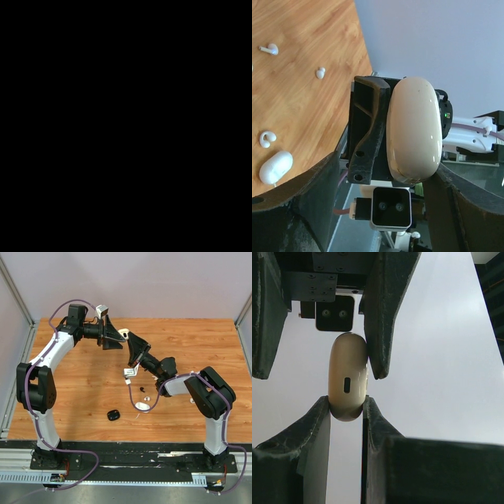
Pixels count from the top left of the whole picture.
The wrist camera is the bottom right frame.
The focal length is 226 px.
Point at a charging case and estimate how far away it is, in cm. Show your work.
Location: (347, 375)
Endpoints: (346, 421), (349, 332)
Span in pixels = √((349 - 346)² + (421 - 332)²) = 89 px
True span ≈ 5.1 cm
Distance from the camera = focal length × true span / span in pixels = 226 × 5.1 / 89 = 13.0 cm
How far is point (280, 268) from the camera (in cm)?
15.1
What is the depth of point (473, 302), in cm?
71.6
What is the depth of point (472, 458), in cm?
3.2
